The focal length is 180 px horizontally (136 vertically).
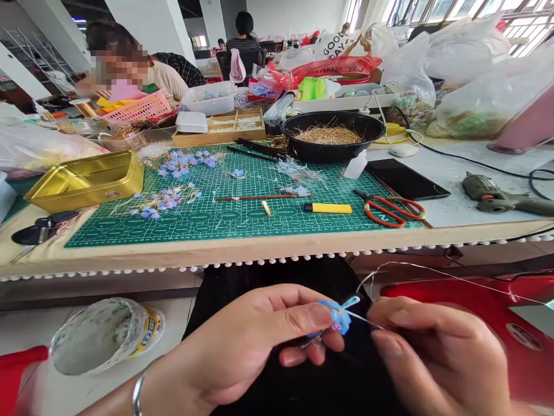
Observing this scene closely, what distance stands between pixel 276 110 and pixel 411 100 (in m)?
0.390

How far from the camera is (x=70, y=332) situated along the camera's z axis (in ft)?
1.937

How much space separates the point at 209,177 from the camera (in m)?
0.427

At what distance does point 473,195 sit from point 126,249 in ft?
1.990

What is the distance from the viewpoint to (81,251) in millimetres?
268

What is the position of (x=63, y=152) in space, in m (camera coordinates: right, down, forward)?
(-0.577, -0.201, 0.423)

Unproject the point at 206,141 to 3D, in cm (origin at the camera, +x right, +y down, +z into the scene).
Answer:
(-22.7, -28.3, 55.9)

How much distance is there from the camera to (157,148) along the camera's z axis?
1.808 feet

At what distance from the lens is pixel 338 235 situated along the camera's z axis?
1.000 ft

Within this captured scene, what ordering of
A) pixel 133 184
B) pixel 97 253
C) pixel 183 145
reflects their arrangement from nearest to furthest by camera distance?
pixel 97 253, pixel 133 184, pixel 183 145

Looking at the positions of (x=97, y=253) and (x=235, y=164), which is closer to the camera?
(x=97, y=253)

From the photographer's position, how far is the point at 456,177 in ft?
1.386

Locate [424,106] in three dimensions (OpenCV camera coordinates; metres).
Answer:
(0.407, -0.376, 0.570)

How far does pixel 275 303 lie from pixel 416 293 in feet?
3.394

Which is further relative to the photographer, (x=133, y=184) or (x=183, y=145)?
(x=183, y=145)

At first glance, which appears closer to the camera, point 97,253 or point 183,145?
point 97,253

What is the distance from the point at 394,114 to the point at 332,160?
0.334 metres

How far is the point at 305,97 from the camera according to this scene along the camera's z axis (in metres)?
0.577

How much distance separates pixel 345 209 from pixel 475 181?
0.243m

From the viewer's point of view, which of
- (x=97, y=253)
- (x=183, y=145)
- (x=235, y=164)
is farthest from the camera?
(x=183, y=145)

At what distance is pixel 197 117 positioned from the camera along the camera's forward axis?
22.81 inches

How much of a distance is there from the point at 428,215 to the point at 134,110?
2.810 feet

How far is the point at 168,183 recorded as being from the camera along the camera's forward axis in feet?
1.343
